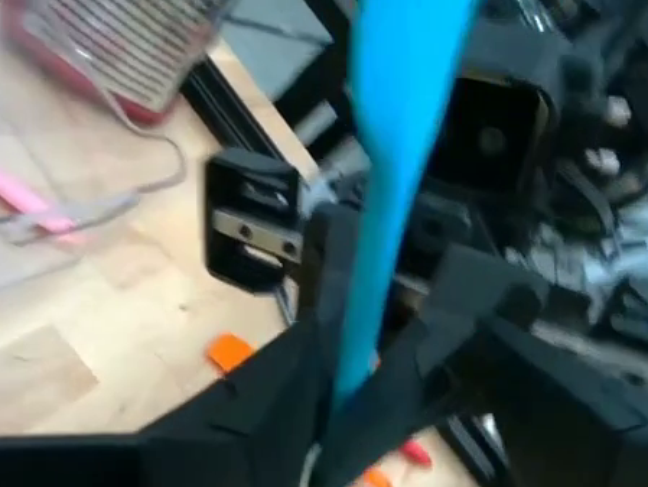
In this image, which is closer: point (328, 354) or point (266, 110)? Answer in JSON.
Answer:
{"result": "point (328, 354)"}
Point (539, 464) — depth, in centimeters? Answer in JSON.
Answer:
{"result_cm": 7.5}
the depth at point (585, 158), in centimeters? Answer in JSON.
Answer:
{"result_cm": 18.7}
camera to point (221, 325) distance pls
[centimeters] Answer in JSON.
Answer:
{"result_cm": 39.9}
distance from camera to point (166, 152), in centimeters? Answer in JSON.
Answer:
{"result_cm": 47.3}
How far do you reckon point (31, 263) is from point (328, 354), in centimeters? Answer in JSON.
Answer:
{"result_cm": 27.5}
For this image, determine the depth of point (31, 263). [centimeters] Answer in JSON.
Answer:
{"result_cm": 31.2}
